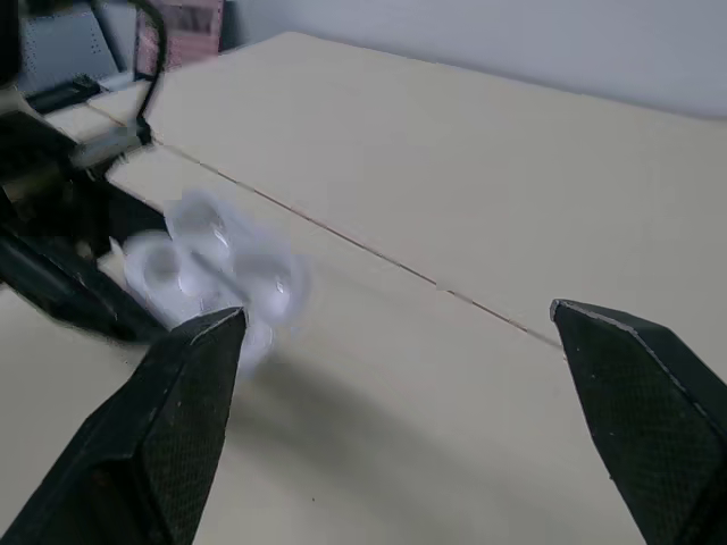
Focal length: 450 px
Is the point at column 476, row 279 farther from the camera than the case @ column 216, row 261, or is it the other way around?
That would be the point at column 476, row 279.

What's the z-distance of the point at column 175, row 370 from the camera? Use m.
0.069 metres from the camera.

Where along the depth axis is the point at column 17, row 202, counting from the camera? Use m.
Somewhere near 0.145 metres.

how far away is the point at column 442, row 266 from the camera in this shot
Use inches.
Its depth is about 12.0 inches.

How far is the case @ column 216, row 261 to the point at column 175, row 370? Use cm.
roughly 6.8 centimetres

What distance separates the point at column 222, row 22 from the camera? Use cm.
About 86.3 centimetres from the camera.

